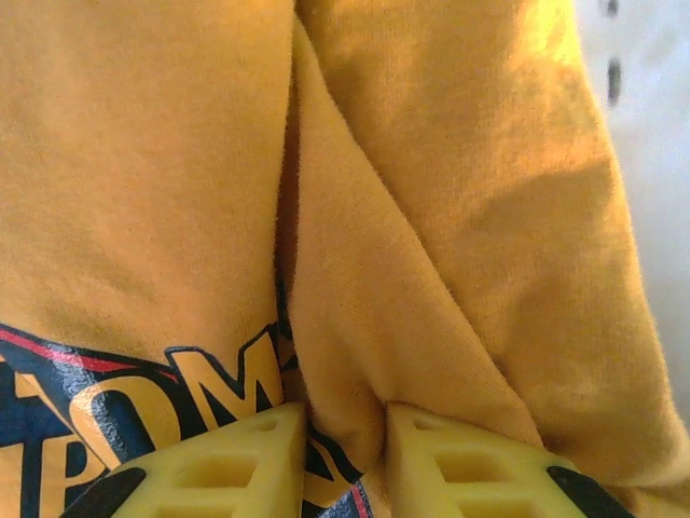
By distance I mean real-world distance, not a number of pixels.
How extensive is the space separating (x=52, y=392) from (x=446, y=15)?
10.1cm

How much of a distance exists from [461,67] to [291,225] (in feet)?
0.138

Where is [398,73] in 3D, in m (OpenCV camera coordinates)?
(0.010, -0.034, 0.076)

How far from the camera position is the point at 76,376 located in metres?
0.081

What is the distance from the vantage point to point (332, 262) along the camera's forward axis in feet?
0.258

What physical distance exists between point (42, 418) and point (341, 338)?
65 mm

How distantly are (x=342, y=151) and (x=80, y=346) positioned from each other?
6.2cm

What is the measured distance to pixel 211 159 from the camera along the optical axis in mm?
75

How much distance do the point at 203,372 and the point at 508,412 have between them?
60mm

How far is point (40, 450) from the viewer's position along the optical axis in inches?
3.46

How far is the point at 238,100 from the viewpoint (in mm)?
73

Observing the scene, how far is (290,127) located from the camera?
0.080 m

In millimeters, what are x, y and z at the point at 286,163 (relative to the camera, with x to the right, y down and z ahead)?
(-11, -19, 82)

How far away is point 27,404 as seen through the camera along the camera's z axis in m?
0.086

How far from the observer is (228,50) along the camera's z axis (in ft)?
0.230

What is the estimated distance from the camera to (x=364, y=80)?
7.8 centimetres

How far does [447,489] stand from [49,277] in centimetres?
7.8

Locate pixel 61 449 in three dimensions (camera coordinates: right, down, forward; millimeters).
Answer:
(-60, 39, 88)
